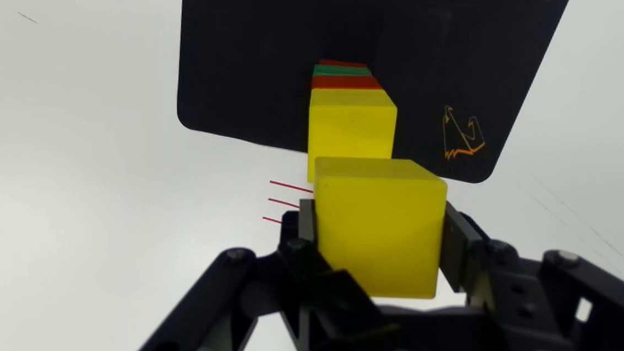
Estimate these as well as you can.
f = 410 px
In camera coordinates, the yellow block seen at (379, 237) has a depth of 16.0 cm.
The distance between the lens and the spot at pixel (60, 198) is 49.7 cm.
The spot at pixel (160, 108) sits 44.6 cm from the camera.
The camera's distance to the spot at pixel (249, 232) is greater than its distance to the spot at pixel (375, 179) by 35.2 cm.
The distance between the lens and the spot at pixel (36, 195) is 49.6 cm.
Relative to the camera, the spot at pixel (149, 127) sits at a depth of 45.5 cm.
Looking through the camera, the spot at pixel (458, 116) is about 43.7 cm away.
